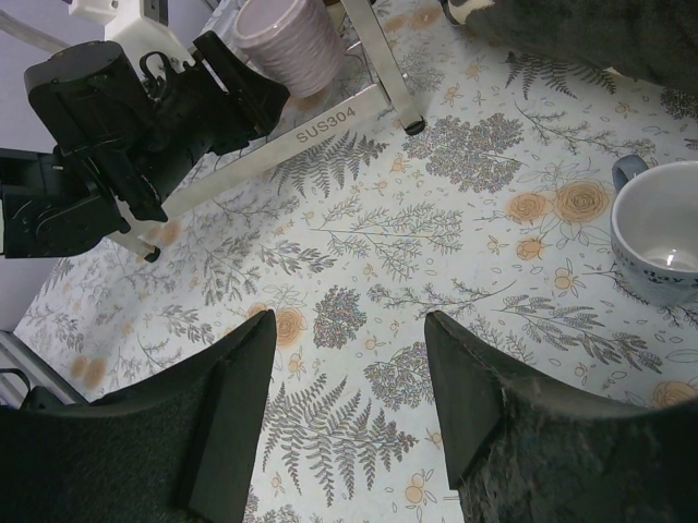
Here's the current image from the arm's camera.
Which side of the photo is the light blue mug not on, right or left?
left
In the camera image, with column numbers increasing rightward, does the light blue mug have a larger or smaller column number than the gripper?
larger
